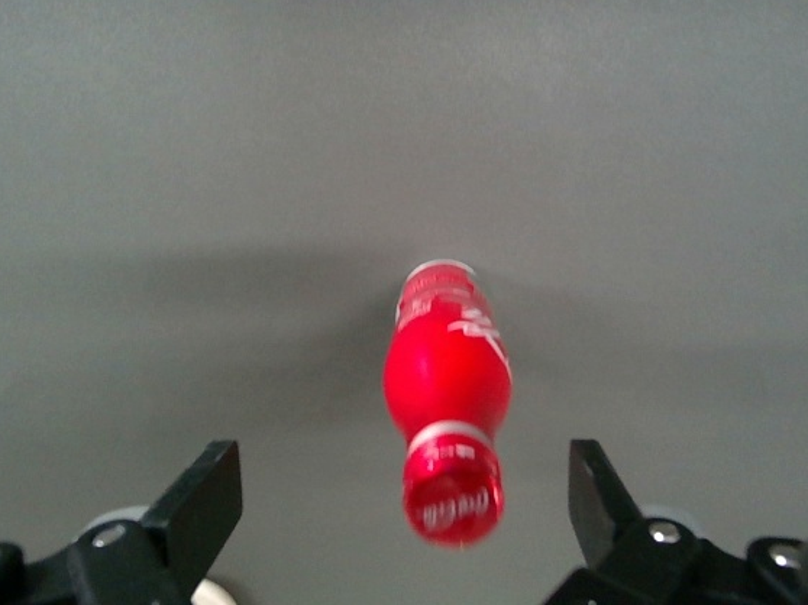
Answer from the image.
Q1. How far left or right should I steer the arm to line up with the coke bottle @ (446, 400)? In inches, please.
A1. 0.5 inches right

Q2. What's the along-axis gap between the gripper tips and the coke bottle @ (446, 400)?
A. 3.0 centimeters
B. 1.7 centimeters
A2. B. 1.7 centimeters

